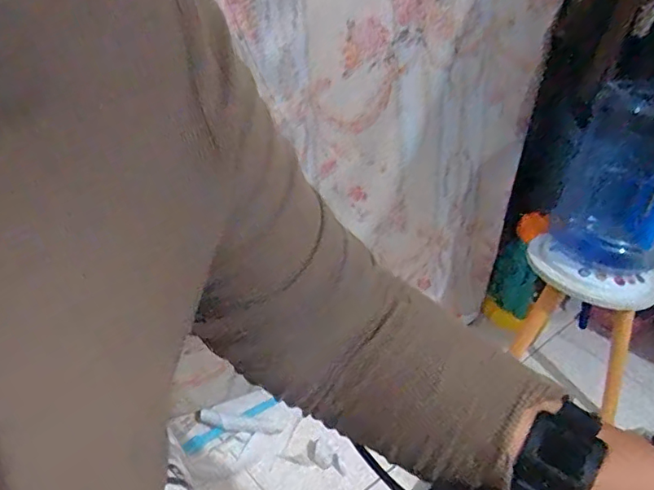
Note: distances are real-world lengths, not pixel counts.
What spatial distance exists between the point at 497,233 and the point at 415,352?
2.905 feet

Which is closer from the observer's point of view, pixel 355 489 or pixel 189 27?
pixel 189 27

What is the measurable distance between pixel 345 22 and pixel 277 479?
0.73 metres

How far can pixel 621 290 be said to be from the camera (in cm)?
90.7

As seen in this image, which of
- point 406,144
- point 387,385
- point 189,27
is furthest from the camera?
point 406,144

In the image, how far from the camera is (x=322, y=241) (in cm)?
28.8

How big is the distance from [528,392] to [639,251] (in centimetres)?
66.4

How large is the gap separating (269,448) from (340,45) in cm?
66.6

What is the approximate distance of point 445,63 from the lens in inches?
33.07

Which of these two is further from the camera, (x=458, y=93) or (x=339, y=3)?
(x=458, y=93)

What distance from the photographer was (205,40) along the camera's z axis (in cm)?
22.5

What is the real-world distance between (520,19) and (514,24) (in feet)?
0.06

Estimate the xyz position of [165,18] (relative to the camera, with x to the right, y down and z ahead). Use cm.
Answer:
(-6.4, -8.9, 21.4)

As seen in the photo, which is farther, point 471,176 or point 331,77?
point 471,176

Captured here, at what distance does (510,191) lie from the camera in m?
1.09

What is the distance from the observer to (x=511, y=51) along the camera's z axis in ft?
3.35

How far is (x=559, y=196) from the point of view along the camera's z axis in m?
1.05

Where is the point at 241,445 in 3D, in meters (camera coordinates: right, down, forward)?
(-0.145, 0.340, 0.919)

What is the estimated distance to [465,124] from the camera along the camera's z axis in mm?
1082

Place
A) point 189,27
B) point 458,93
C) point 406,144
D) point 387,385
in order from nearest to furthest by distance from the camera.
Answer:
point 189,27
point 387,385
point 406,144
point 458,93

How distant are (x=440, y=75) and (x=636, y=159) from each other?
0.33m

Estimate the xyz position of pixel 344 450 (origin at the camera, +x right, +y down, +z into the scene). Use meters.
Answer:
(0.030, 0.344, 0.908)

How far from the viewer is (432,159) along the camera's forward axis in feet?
3.73
